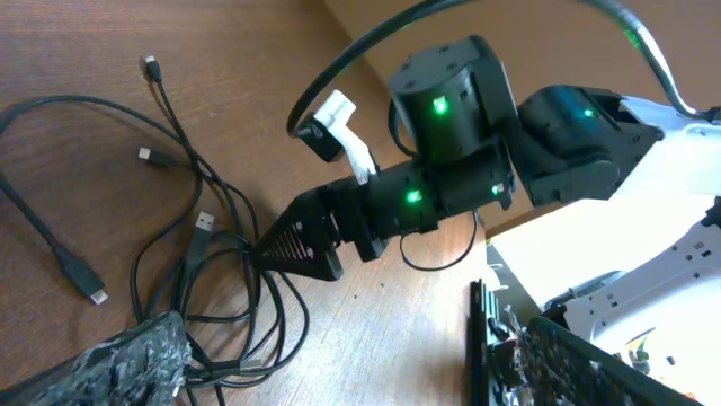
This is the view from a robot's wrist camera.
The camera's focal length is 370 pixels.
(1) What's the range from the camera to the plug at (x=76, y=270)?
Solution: 21.6 cm
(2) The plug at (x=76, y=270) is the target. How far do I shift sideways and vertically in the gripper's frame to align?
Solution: 17.0 cm to the left, 5.8 cm down
